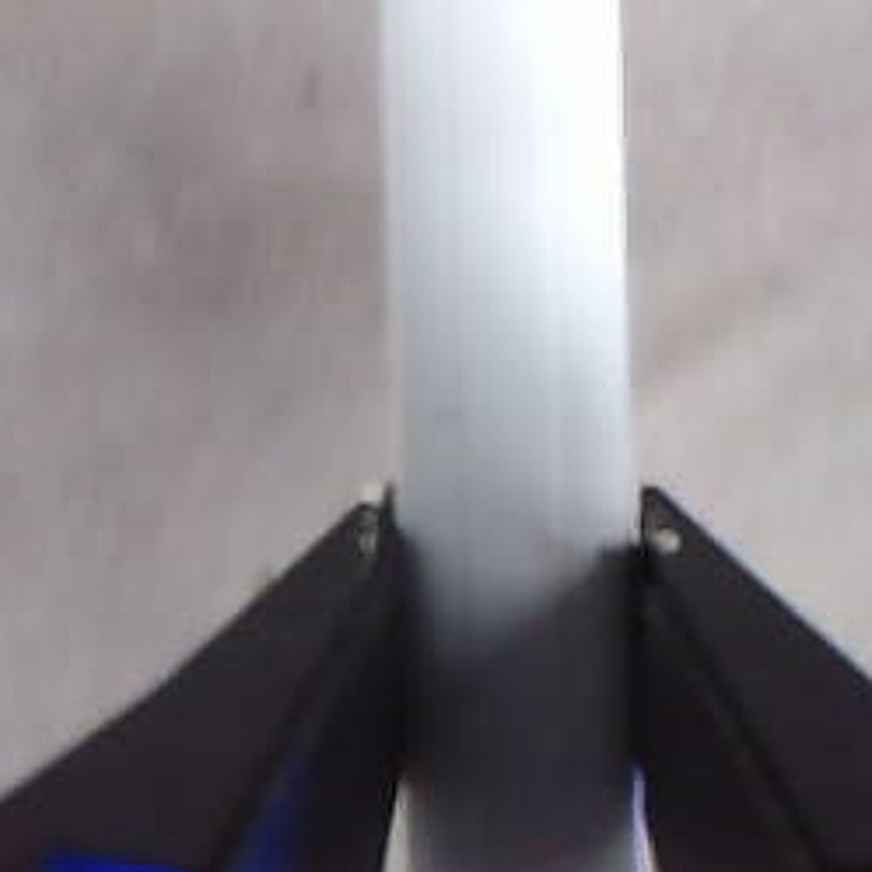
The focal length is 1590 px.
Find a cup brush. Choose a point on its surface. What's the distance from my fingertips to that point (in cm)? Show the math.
Where the fingertips would meet: at (515, 544), depth ~ 13.3 cm
Cup brush: at (502, 82), depth ~ 11.5 cm
Ahead = object depth - fingertip depth = 11.5 - 13.3 = -1.8 cm
Right of the fingertips ~ -0.1 cm
Down from the fingertips ~ -3.7 cm
Distance = sqrt(ahead**2 + right**2 + down**2) = sqrt((-1.8)**2 + (-0.1)**2 + (-3.7)**2) = 4.1 cm
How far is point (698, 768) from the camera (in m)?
0.102
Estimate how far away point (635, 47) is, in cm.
39.9
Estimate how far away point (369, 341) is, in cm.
36.8
